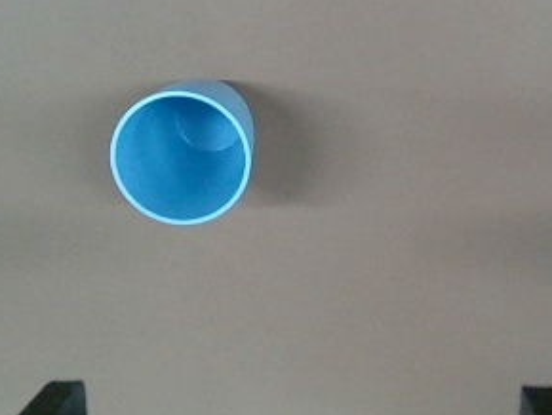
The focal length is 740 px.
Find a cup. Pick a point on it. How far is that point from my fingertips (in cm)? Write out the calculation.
Where the fingertips would meet: pixel (310, 404), depth ≈ 16.4 cm
Cup: pixel (183, 143), depth ≈ 50.8 cm
Ahead = object depth − fingertip depth = 50.8 − 16.4 = 34.4 cm
Right of the fingertips ≈ -11.0 cm
Down from the fingertips ≈ -5.5 cm
Straight-line distance = √(ahead² + right² + down²) = √(34.4² + (-11.0)² + (-5.5)²) = 36.5 cm
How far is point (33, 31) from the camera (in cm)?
50.4
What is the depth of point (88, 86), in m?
0.514
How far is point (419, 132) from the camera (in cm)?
52.2
